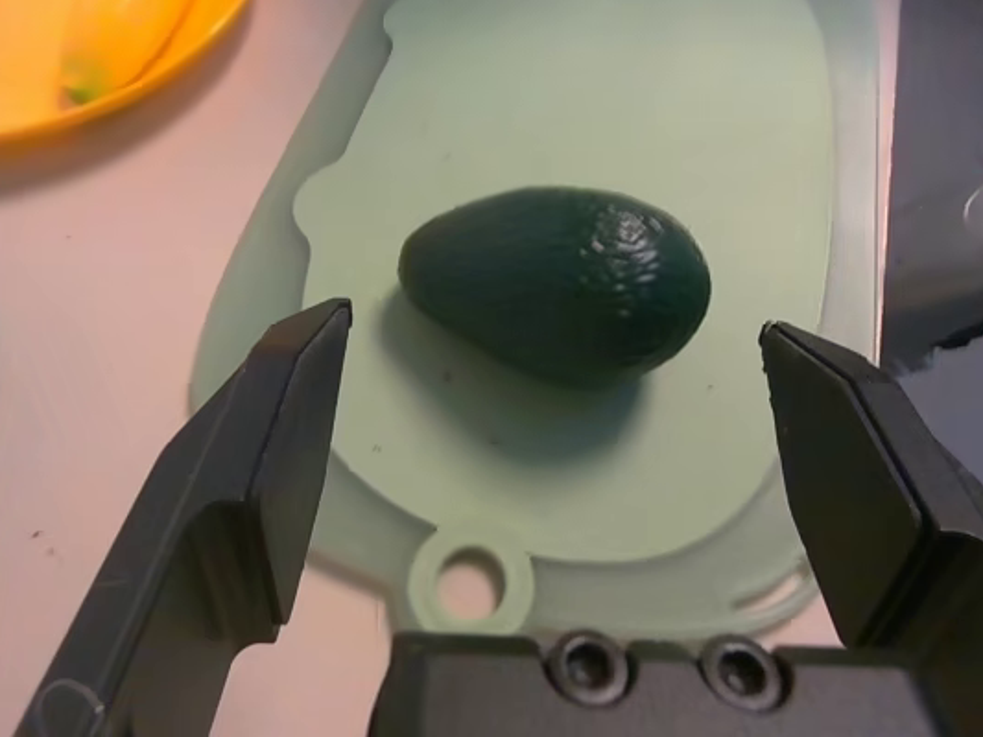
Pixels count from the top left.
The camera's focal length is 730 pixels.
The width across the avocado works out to 5.3cm.
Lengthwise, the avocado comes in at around 8.5cm.
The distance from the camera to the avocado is 18.9cm.
